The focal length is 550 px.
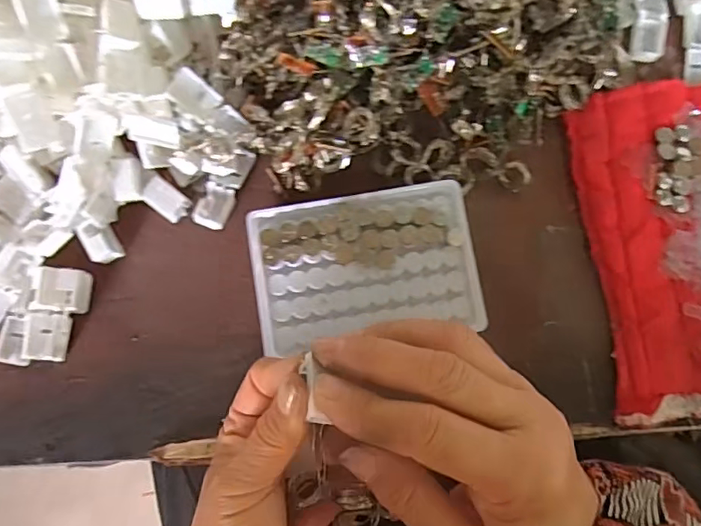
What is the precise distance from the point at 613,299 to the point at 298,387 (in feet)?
0.73

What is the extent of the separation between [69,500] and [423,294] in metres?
1.06

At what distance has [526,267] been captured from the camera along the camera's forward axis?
1.154ft

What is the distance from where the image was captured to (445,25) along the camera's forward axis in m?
0.32

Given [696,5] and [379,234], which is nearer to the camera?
[379,234]

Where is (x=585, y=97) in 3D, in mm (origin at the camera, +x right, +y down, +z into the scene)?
(154, -108, 365)

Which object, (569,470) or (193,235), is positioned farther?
(193,235)

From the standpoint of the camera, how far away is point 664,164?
352mm

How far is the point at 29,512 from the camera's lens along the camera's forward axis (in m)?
1.05

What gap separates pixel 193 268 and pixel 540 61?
0.25m

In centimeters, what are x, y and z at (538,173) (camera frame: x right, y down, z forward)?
(12.4, -5.8, 36.1)

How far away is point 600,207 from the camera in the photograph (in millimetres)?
349

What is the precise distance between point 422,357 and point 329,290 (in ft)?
0.43

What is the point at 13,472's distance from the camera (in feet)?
3.55

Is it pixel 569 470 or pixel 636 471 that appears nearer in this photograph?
pixel 569 470

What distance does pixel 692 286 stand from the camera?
337mm

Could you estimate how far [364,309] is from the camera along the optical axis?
12.89 inches

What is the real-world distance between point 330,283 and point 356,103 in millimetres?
122

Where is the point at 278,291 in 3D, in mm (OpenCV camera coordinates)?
(-43, 18, 331)

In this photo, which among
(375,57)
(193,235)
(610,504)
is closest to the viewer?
(610,504)

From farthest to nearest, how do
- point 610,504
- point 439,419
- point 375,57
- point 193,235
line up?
point 193,235 > point 375,57 > point 610,504 > point 439,419

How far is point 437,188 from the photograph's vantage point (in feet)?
1.12

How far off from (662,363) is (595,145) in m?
0.14
